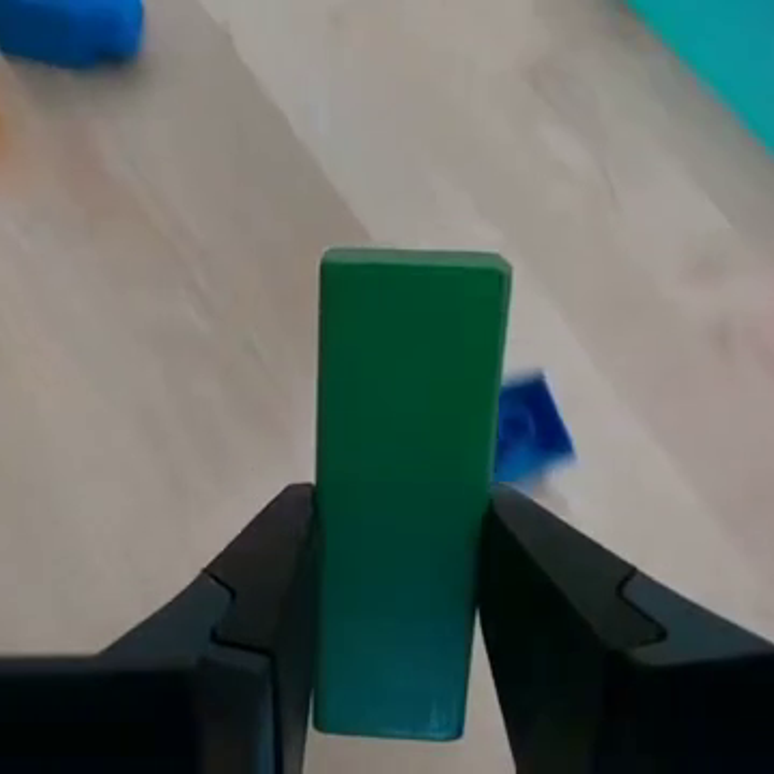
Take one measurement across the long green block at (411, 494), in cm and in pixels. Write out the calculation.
Actual size ≈ 2.2 cm
Opposite edges: (316, 491), (486, 497)
Size in the image = √((486 - 316)² + (497 - 491)²) = 170 px
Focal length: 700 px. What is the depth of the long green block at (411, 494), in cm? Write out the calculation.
Distance = focal length · actual size / size in the image = 700 · 2.2 / 170 = 9.1 cm
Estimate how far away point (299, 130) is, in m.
0.291
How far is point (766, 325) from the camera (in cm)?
28.1
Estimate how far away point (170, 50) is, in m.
0.299
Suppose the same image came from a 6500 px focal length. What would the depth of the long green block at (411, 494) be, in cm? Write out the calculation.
Distance = focal length · actual size / size in the image = 6500 · 2.2 / 170 = 84.1 cm
